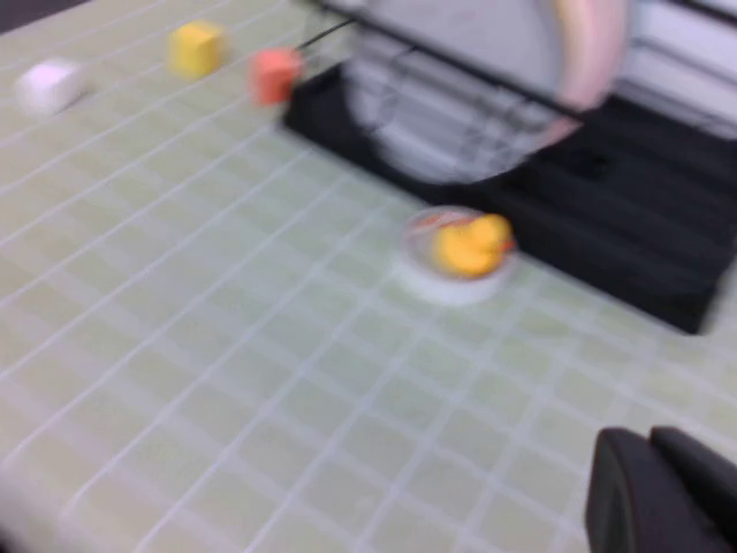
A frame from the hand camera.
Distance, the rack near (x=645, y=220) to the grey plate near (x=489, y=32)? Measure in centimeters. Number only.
20.4

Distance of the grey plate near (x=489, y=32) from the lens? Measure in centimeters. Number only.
55.8

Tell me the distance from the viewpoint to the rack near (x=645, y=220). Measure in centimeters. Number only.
59.7

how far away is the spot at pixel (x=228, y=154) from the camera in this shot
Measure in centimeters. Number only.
60.5

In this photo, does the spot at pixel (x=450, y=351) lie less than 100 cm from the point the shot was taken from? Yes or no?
Yes

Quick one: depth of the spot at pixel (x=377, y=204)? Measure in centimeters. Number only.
59.4

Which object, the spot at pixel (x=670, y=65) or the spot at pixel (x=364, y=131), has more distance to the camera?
spot at pixel (x=670, y=65)

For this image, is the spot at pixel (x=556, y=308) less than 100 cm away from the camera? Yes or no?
Yes

